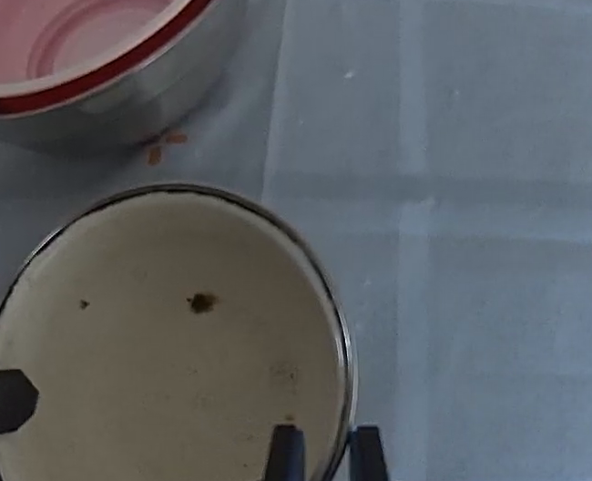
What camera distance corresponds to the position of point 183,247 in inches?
6.53

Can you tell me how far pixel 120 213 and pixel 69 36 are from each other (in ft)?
0.418

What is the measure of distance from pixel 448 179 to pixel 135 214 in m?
0.109

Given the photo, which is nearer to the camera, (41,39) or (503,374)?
(503,374)

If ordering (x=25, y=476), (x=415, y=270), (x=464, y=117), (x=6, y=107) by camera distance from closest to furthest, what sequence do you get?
(x=25, y=476) < (x=6, y=107) < (x=415, y=270) < (x=464, y=117)

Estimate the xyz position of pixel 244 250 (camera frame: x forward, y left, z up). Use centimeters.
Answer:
(15.8, 1.5, -0.3)

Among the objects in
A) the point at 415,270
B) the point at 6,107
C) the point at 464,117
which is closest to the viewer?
the point at 6,107

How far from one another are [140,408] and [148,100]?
0.321 feet

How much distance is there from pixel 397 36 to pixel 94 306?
16.2 centimetres

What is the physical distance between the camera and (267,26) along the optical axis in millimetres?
236

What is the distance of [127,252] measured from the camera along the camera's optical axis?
0.538 feet

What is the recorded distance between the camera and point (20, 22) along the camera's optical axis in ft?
0.705

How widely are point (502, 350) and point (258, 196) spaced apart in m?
0.100

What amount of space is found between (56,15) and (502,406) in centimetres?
24.5

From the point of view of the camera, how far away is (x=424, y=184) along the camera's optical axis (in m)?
0.196

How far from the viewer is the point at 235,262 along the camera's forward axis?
0.164 metres

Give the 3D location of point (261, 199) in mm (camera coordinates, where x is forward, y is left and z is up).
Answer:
(201, 12, 15)

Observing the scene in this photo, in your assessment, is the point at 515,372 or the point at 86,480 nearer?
the point at 86,480

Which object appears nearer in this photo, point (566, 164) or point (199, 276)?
point (199, 276)

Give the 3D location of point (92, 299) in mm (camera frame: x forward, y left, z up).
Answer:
(164, 63, -17)

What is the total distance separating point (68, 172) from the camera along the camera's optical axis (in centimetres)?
21.9

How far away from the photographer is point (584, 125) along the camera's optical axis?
0.652 feet

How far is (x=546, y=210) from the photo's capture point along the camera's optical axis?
0.611 ft
